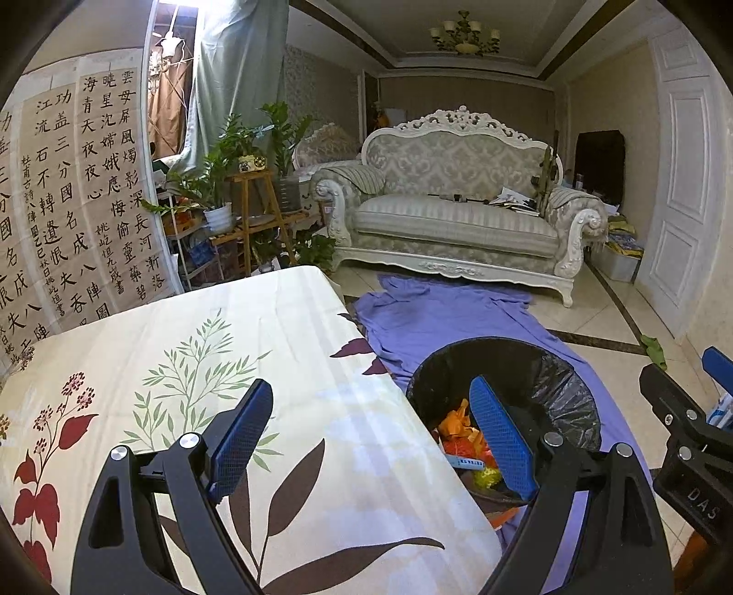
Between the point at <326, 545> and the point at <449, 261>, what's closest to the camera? the point at <326, 545>
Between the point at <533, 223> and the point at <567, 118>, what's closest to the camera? the point at <533, 223>
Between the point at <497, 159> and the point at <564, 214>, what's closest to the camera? the point at <564, 214>
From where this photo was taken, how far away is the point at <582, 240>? 1.29 m
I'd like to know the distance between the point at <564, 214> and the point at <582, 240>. 0.19 m
